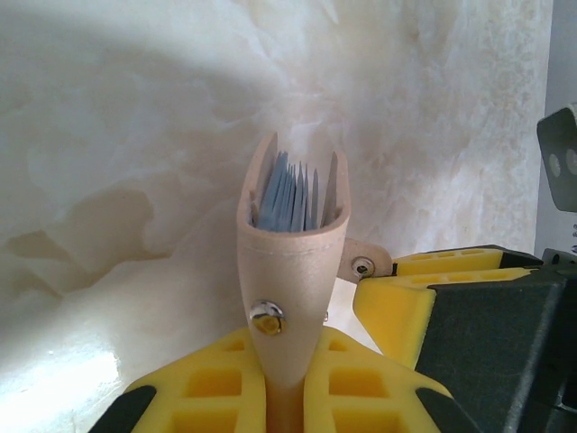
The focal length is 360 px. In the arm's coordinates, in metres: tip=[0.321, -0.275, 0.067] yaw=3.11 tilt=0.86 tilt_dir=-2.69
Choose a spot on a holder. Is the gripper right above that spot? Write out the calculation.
Holder: at (288, 262)
Spot straight below the gripper: (185, 303)
Gap right in the picture ≈ -0.023 m, after correcting for the viewing angle (in raw pixels, the point is right of the landing spot)
Gap up in the picture ≈ 0.031 m
Picture right, in the arm's axes = (cos(yaw), sin(yaw)) = (cos(3.11), sin(3.11)) = (-1.000, 0.032)
Picture up, in the arm's axes = (-sin(yaw), cos(yaw)) = (-0.032, -1.000)
Move = gap right * picture right + gap up * picture up = -0.023 * (-1.000, 0.032) + 0.031 * (-0.032, -1.000) = (0.022, -0.032) m
Target = tip + move = (0.321, -0.275) + (0.022, -0.032) = (0.343, -0.307) m
Length of the move = sqrt(0.022^2 + (-0.032)^2) = 0.039 m
Lined up (within 0.02 m)? 0.039 >= 0.02, so no
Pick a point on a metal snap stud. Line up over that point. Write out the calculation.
Metal snap stud: at (269, 317)
Spot straight below the gripper: (185, 303)
Gap right in the picture ≈ -0.024 m, after correcting for the viewing angle (in raw pixels, the point is right of the landing spot)
Gap up in the picture ≈ 0.020 m, after correcting for the viewing angle (in raw pixels, the point is below the landing spot)
Picture right, in the arm's axes = (cos(yaw), sin(yaw)) = (cos(3.11), sin(3.11)) = (-1.000, 0.032)
Picture up, in the arm's axes = (-sin(yaw), cos(yaw)) = (-0.032, -1.000)
Move = gap right * picture right + gap up * picture up = -0.024 * (-1.000, 0.032) + 0.020 * (-0.032, -1.000) = (0.023, -0.021) m
Target = tip + move = (0.321, -0.275) + (0.023, -0.021) = (0.344, -0.296) m
Length of the move = sqrt(0.023^2 + (-0.021)^2) = 0.031 m
Lined up before moving (within 0.02 m)? 0.031 >= 0.02, so no
